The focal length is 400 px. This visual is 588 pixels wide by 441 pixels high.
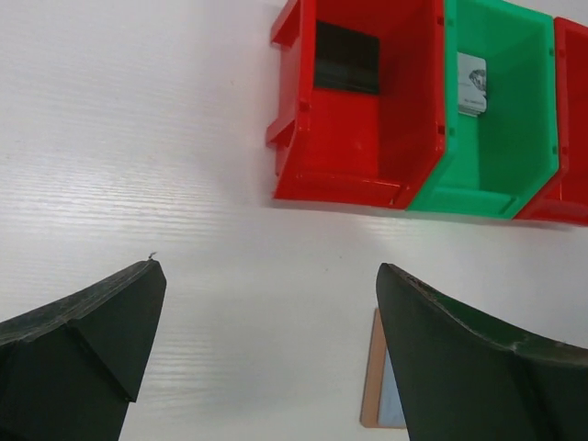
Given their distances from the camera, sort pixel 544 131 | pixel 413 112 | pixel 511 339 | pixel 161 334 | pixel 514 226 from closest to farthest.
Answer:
pixel 511 339 → pixel 161 334 → pixel 413 112 → pixel 544 131 → pixel 514 226

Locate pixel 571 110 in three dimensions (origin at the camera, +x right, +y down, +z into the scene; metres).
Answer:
(0.310, -0.123, 0.454)

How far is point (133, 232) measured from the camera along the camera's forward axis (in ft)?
0.956

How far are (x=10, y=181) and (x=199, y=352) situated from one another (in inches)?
7.11

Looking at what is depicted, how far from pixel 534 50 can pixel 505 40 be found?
0.090ft

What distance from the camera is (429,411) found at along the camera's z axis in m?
0.095

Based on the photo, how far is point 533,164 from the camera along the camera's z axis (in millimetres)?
358

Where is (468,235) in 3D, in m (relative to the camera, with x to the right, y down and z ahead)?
(0.175, 0.015, 0.406)

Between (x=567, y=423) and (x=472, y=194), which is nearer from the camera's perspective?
(x=567, y=423)

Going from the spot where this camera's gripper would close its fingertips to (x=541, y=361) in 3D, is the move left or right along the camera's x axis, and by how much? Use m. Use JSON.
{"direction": "right", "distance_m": 0.046}

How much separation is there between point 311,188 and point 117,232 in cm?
14.9

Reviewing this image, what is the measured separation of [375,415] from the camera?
350 millimetres

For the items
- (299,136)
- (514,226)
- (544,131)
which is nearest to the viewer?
(299,136)

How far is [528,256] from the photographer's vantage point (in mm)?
435

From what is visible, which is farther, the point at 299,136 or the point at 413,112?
the point at 413,112

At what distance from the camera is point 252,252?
323 millimetres

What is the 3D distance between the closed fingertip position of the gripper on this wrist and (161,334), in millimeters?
182

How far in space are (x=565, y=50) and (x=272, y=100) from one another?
287 mm

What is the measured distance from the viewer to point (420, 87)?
32.3 centimetres

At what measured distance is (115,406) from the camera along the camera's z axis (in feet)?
0.349

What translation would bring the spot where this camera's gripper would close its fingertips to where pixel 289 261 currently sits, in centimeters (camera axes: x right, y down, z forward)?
(0.6, 1.6, 18.5)

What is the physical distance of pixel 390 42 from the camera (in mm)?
364

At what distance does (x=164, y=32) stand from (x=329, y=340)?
285mm

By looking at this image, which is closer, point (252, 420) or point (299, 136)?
point (299, 136)

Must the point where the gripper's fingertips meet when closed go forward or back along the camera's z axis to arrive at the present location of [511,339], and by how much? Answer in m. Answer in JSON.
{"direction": "back", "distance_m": 0.071}

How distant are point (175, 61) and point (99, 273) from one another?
0.173 metres

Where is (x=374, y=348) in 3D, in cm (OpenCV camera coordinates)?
(7.1, 11.4, 35.5)
